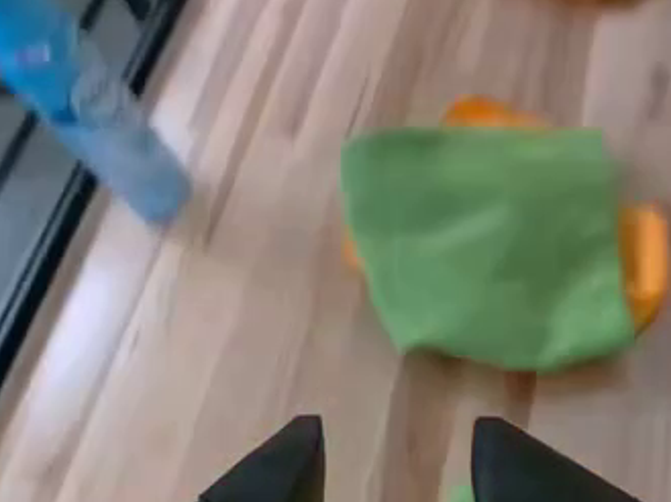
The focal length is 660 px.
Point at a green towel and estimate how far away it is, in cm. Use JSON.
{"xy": [478, 205], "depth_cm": 41.5}
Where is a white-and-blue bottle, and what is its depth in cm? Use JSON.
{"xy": [47, 62], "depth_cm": 41.3}
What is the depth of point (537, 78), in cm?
51.4
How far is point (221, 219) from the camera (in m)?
0.544
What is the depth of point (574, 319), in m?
0.386
